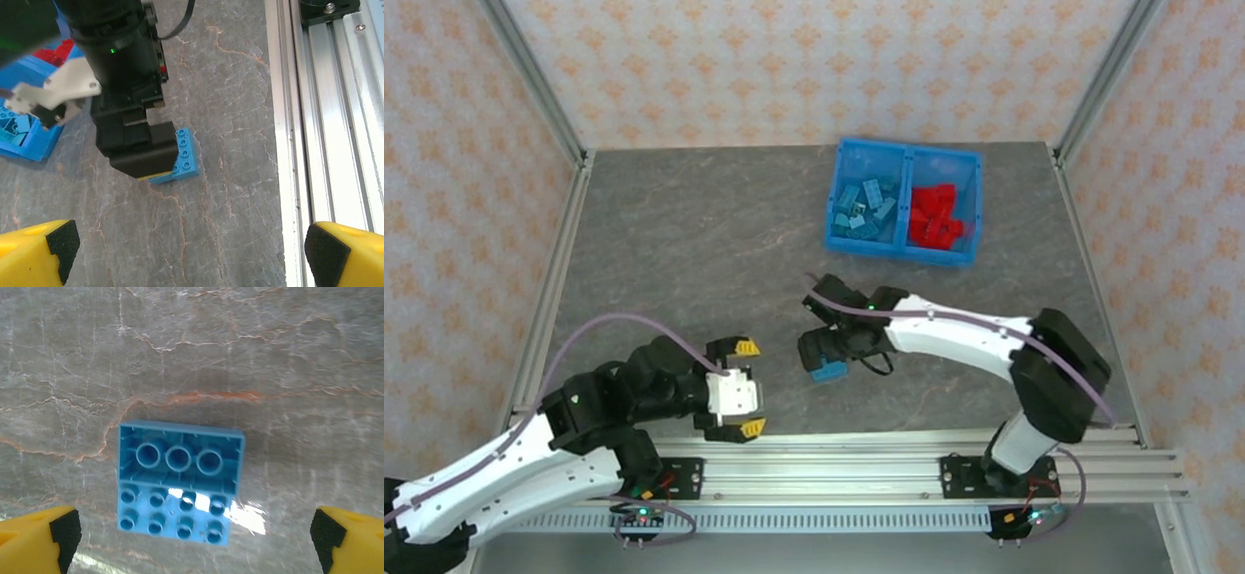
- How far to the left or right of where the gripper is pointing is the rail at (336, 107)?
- 0.168 m right
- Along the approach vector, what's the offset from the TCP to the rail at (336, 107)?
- 0.198 m
